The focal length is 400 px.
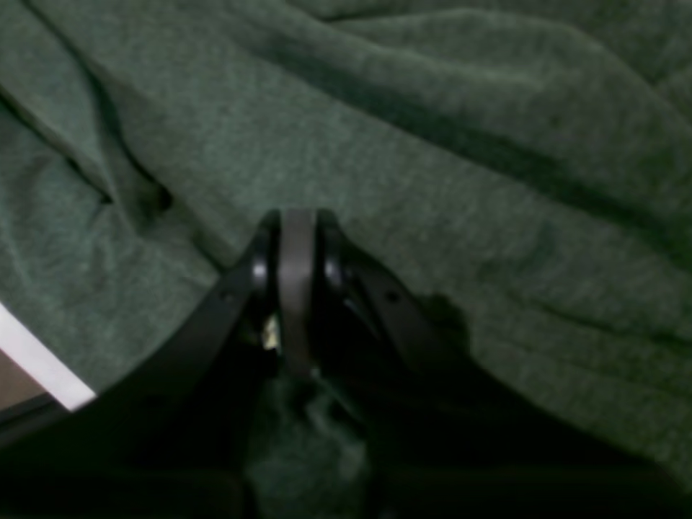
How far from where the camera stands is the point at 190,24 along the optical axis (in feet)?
0.450

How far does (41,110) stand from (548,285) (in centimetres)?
19.1

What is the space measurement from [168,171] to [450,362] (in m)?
0.120

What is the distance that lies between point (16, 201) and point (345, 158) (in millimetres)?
144

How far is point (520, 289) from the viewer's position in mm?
109

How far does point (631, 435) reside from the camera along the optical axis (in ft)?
0.337

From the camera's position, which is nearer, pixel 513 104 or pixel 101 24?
pixel 513 104

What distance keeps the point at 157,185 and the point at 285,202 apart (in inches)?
2.06

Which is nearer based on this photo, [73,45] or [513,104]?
[513,104]

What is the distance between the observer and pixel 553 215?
106mm

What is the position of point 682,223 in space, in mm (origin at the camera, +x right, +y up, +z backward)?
(79, 9, -95)

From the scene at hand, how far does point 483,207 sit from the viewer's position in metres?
0.110

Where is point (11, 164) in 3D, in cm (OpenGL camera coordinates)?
(-14.3, 4.1, -16.2)

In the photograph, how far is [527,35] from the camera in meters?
0.102

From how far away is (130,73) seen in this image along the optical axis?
0.144 meters

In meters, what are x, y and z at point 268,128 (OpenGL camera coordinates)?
(-0.026, 0.043, -0.129)

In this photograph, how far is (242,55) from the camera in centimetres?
13.2

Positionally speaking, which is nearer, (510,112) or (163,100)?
(510,112)

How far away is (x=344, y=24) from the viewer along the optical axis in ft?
0.385

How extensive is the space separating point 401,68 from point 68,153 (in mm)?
138

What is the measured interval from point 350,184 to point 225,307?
0.059 meters
